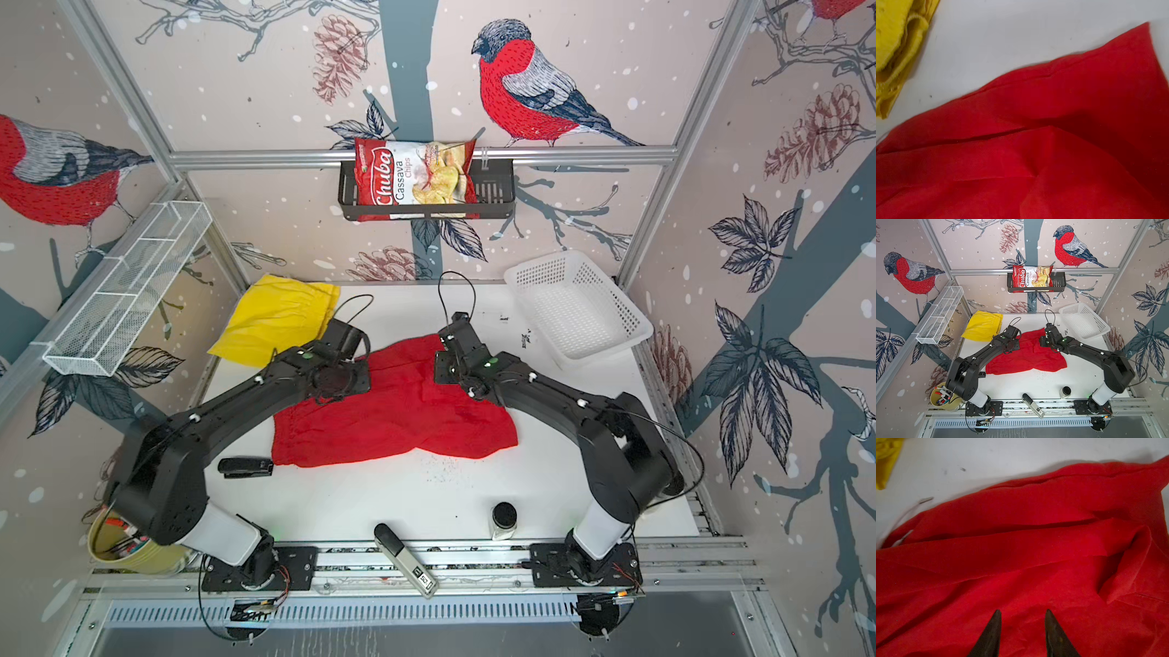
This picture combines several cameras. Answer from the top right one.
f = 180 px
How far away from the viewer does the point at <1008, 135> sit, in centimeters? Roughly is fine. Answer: 23 cm
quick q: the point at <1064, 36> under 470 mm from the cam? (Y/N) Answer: Y
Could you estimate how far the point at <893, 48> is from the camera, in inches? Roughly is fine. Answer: 14 in
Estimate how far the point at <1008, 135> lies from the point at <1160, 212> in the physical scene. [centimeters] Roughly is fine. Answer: 17 cm
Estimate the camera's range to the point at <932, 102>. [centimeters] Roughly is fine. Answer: 34 cm
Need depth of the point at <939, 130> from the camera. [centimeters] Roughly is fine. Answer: 28 cm
